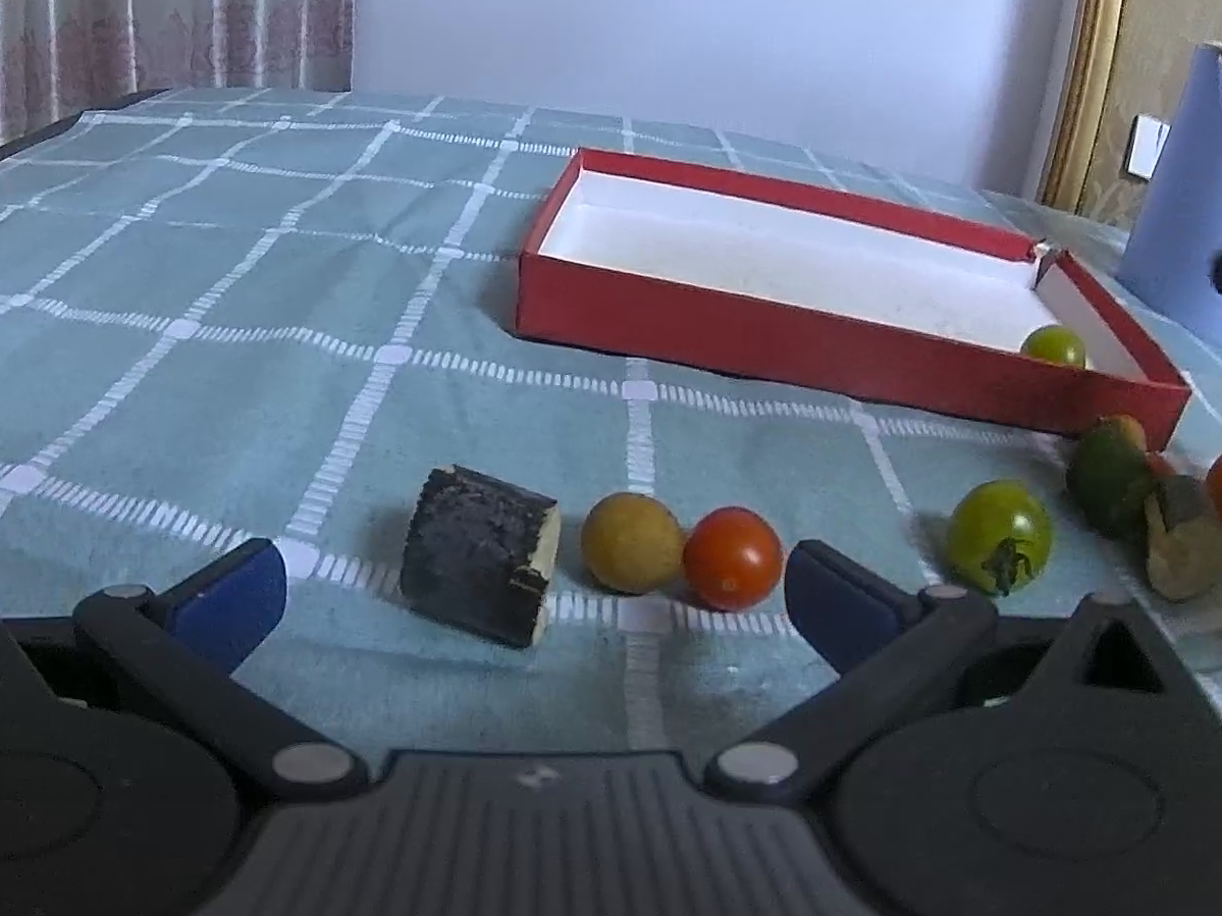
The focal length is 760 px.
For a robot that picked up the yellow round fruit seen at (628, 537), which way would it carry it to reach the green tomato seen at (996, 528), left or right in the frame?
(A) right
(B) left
A
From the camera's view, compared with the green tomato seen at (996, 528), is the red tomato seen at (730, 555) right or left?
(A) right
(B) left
B
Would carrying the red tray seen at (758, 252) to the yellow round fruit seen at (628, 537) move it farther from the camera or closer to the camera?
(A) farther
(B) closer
B
